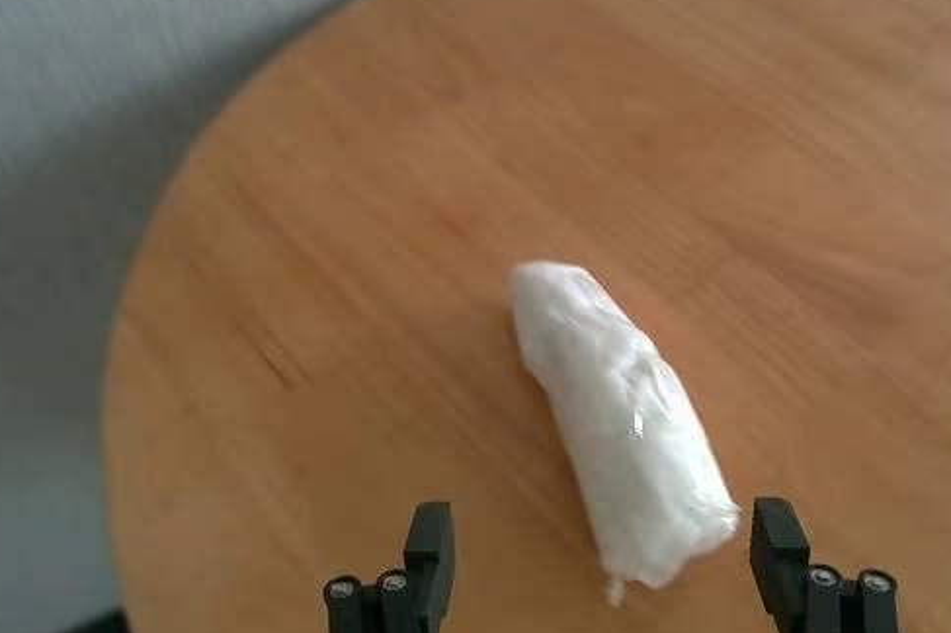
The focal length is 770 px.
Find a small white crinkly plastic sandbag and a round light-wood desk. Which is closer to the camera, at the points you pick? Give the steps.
Small white crinkly plastic sandbag: at (618, 419), depth ≈ 25.7 cm
Round light-wood desk: at (916, 219), depth ≈ 37.1 cm
Compare the depths: 25.7 < 37.1
Closer: small white crinkly plastic sandbag
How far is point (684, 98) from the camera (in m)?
0.417
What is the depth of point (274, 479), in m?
0.290
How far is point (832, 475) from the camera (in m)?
0.296
